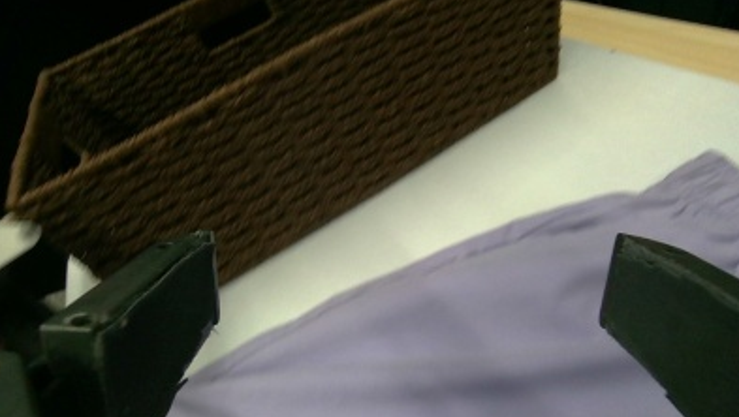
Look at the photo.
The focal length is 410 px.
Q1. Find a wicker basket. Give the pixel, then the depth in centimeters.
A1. (x=299, y=109), 25.1 cm

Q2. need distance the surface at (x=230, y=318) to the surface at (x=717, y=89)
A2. Straight line: 37.4 cm.

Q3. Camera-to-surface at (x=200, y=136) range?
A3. The camera is 23.2 cm from the surface at (x=200, y=136).

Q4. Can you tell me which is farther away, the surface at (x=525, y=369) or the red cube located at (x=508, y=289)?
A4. I don't see any red cube in this image.

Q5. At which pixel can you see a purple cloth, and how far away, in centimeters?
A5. (x=459, y=346), 21.4 cm

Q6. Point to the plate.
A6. I'd need a view that shows the plate, and this one doesn't.

